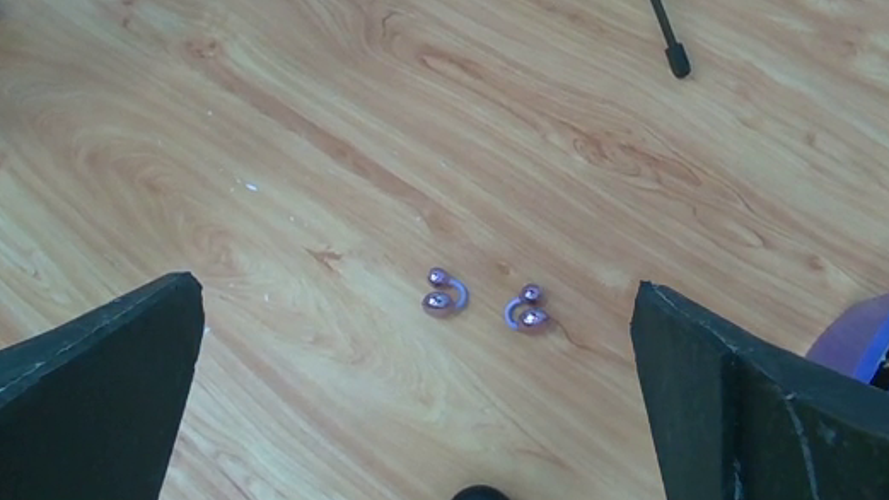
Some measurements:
**Question:** Could you tell me how far to the left or right the shiny purple earbud near (442, 304) is from the fingers? I need it in inches.
**Answer:** 0.2 inches right

**Question:** The shiny purple earbud near (442, 304) — how far ahead of the fingertips along the approach axis?
(A) 31.1 inches
(B) 6.0 inches
(C) 10.4 inches
(D) 17.9 inches
**Answer:** B

